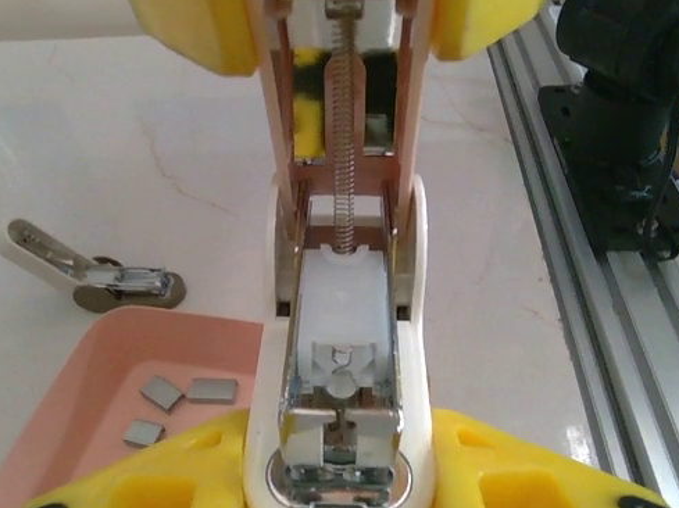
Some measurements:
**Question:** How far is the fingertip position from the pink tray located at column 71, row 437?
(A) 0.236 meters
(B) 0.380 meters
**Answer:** A

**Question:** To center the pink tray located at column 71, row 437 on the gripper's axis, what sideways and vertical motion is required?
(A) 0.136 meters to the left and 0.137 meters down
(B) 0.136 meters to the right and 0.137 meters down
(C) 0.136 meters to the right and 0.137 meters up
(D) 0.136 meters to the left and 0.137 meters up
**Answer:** A

